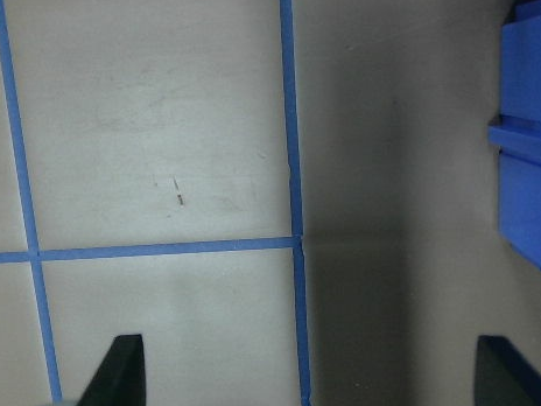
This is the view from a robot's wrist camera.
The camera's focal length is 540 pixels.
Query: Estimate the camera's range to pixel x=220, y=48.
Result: 445 millimeters
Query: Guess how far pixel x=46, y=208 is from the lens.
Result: 482 millimeters
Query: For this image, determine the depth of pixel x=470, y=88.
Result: 448 millimeters
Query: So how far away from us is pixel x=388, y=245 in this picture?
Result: 482 millimeters
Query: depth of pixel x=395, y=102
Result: 452 millimeters
